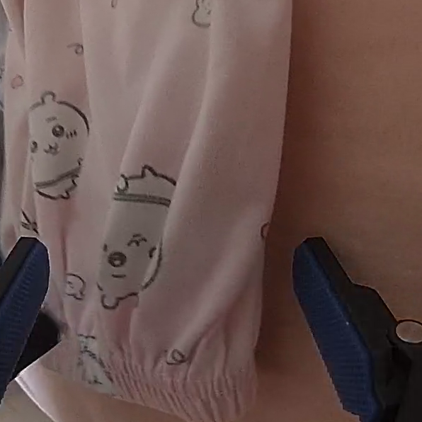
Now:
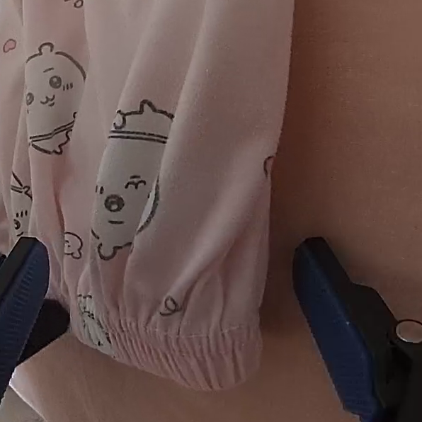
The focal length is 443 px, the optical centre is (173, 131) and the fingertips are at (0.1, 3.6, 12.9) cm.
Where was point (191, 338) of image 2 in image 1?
[196, 383]
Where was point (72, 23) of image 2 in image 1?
[74, 72]
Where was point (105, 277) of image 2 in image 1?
[108, 324]
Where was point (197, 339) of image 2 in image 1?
[202, 384]
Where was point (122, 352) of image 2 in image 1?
[124, 391]
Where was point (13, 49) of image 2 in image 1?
[20, 87]
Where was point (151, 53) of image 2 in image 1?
[151, 120]
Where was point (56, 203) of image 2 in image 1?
[62, 246]
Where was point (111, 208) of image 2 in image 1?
[114, 263]
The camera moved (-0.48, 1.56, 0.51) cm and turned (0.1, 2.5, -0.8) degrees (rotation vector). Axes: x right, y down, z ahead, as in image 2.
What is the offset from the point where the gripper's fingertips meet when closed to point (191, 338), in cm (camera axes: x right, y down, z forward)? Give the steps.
Same point in image 1: (196, 383)
Lens distortion: too large to triangulate
Depth ~ 11.2 cm
Right of the camera ~ 0.5 cm
Down from the camera ~ 5.7 cm
Offset = (right, down, depth) - fingertips = (0.5, 5.7, 11.2) - (0.1, 3.6, 12.9) = (0.4, 2.1, -1.7) cm
Between the fingers? maybe
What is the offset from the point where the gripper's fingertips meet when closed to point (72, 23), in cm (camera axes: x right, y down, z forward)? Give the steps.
Same point in image 1: (74, 72)
Lens distortion: small
With the camera's turn undone = (74, 72) rotated by (-0.1, -2.5, 0.8) degrees = (54, 71)
Shift in y = 71 - 23 = 48 px
Pixels from centre = 71 - 131 = -60 px
Depth = (focal length * move down - pixels from centre * move ahead) / shift = (443 * 1.56 - (-60) * 0.51) / 48 = (691.08 - (-30.6)) / 48 = 721.68 / 48 = 15.0 cm
Right of the camera ~ -3.5 cm
Down from the camera ~ -3.8 cm
Offset = (right, down, depth) - fingertips = (-3.5, -3.8, 15.0) - (0.1, 3.6, 12.9) = (-3.6, -7.4, 2.1) cm
Between the fingers? no
